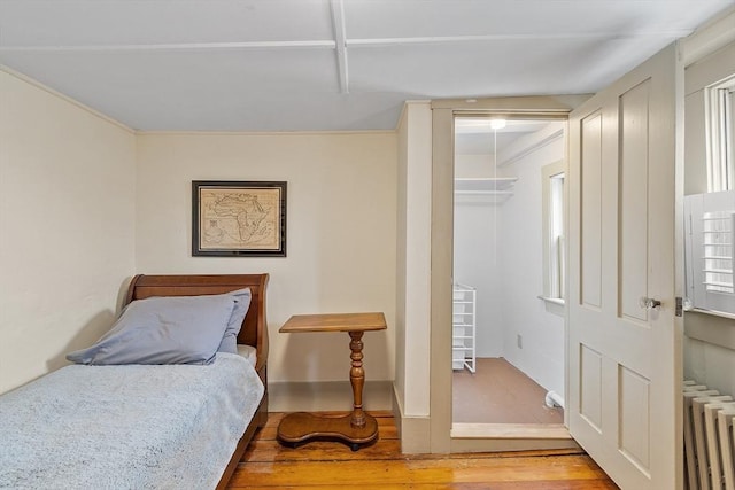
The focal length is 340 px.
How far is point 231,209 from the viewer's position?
258 centimetres

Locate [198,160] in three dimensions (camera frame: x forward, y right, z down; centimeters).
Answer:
(260, -130, -65)

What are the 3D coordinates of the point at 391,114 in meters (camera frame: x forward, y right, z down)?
(2.27, 0.16, -0.88)

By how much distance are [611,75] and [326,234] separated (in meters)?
1.98

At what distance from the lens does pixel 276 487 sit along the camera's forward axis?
1.77 meters

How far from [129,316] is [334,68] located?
1854mm

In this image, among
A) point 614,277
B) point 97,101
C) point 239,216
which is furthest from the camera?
point 239,216

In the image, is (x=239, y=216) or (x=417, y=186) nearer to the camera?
(x=417, y=186)

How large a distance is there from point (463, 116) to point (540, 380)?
7.66 ft

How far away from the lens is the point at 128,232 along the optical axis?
8.27 feet

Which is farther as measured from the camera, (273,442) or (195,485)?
(273,442)

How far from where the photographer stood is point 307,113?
7.36 feet

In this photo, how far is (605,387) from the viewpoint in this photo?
68.6 inches

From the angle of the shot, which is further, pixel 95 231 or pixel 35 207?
pixel 95 231

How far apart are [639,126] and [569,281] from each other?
3.01ft

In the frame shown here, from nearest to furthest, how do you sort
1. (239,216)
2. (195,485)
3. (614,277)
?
(195,485) < (614,277) < (239,216)

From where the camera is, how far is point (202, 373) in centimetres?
170

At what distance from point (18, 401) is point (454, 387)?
2.74m

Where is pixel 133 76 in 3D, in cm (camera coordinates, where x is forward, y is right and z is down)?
(175, -120, -87)

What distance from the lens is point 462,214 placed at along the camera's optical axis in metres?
3.61

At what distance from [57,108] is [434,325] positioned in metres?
2.51

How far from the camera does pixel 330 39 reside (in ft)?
4.72

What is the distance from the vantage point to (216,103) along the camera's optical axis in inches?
82.4
